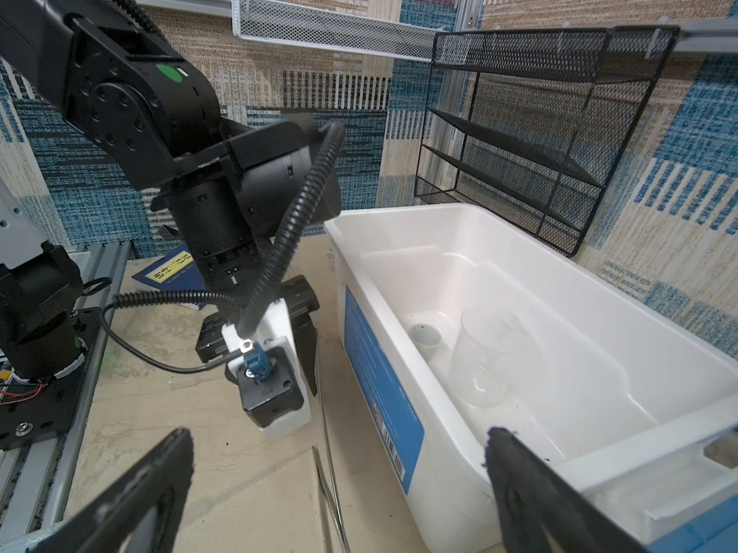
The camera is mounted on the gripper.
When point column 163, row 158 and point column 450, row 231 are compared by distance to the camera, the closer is point column 163, row 158.
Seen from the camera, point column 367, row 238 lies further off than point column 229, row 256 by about 195 millimeters.
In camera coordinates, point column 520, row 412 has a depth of 406 millimeters.
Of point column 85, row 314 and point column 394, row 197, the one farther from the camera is point column 394, row 197.
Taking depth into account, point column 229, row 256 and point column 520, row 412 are 381 millimeters apart.
